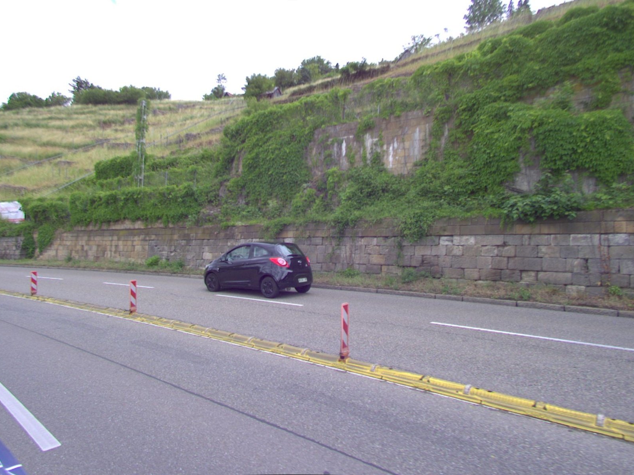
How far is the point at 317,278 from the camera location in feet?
32.4

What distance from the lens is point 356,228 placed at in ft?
42.2

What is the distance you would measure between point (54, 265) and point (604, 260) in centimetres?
2562

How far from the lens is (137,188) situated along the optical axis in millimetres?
20436

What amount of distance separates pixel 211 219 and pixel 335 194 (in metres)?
6.23

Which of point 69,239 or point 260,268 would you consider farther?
point 69,239

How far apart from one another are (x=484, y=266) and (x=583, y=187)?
2.94 m

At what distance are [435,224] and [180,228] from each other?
39.8 feet

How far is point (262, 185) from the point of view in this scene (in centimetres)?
1734

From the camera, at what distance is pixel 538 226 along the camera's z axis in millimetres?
9828

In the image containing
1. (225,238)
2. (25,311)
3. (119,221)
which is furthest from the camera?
(119,221)

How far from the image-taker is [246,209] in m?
17.4

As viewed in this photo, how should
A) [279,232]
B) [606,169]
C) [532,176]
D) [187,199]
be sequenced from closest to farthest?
[606,169] → [532,176] → [279,232] → [187,199]

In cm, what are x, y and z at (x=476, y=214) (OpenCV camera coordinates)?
(426, -61, 1083)

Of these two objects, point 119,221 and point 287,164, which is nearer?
point 287,164

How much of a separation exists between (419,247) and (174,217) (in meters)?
11.9

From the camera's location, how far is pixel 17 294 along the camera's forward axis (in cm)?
1221

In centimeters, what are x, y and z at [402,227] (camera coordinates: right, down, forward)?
(253, -29, 1191)

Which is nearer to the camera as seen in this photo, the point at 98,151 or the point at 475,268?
the point at 475,268

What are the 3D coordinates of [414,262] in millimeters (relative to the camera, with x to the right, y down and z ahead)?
(2811, 692, 11604)

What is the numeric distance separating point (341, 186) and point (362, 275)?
141 inches

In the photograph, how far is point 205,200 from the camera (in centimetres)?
1833

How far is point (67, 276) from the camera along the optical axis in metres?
19.0
